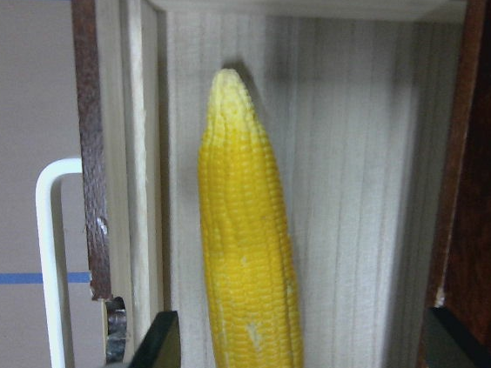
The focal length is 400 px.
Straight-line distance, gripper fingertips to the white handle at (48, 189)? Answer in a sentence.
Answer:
The white handle at (48, 189) lies roughly 13.2 cm from the fingertips.
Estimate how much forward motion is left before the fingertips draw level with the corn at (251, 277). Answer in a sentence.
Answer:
Counting only the direction the gripper points, the corn at (251, 277) is ahead of the jaw tips by 4.3 cm.
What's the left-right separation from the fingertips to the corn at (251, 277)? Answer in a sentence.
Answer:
Centering the tool tip on the corn at (251, 277) calls for a sideways translation of 2.1 cm left.
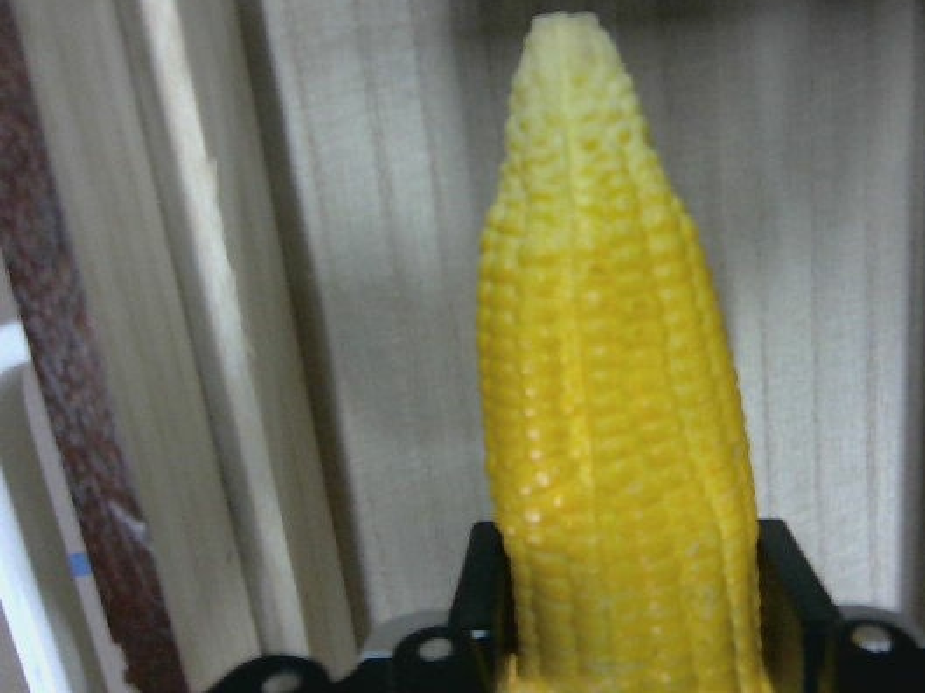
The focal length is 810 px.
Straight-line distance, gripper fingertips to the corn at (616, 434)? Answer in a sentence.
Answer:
The corn at (616, 434) lies roughly 4.3 cm from the fingertips.
